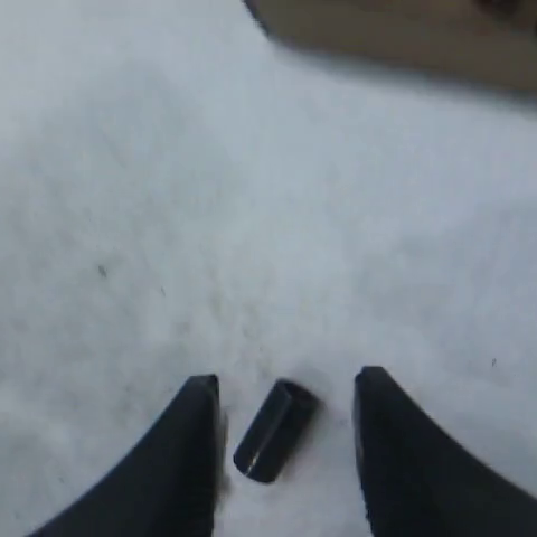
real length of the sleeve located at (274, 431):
40 mm
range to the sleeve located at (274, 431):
214 mm
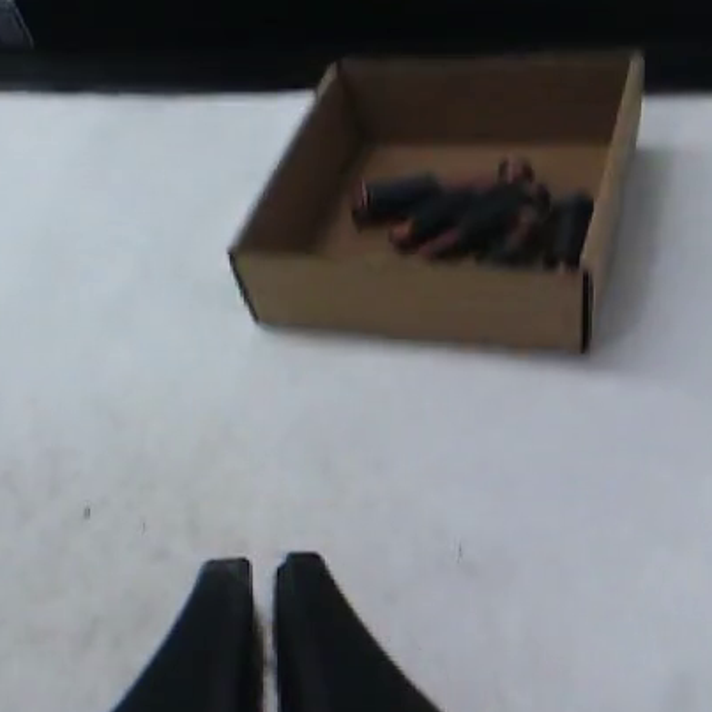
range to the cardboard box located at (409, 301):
363 mm
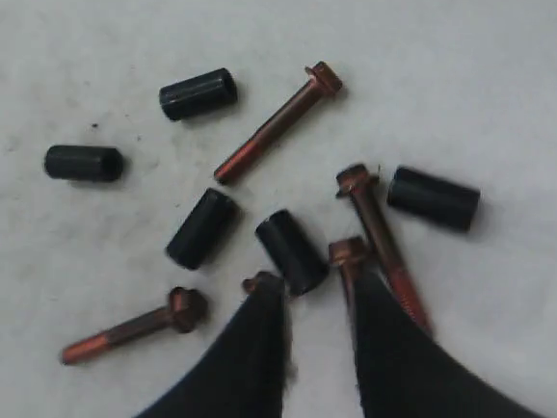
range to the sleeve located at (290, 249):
202 mm
